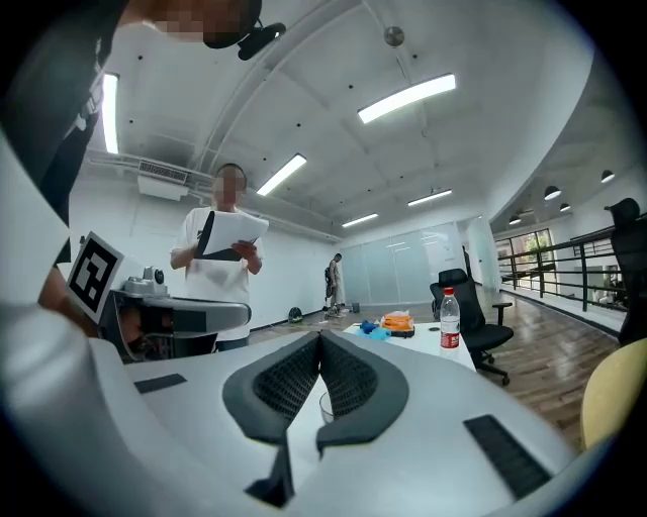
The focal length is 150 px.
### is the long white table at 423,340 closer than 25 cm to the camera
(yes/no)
no

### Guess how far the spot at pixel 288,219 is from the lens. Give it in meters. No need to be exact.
4.51 m

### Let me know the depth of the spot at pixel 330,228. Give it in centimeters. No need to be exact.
600 cm

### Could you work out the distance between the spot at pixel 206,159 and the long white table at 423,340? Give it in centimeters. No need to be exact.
398 cm

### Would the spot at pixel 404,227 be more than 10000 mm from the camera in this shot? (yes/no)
no

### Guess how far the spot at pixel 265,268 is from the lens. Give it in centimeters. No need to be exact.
403 cm

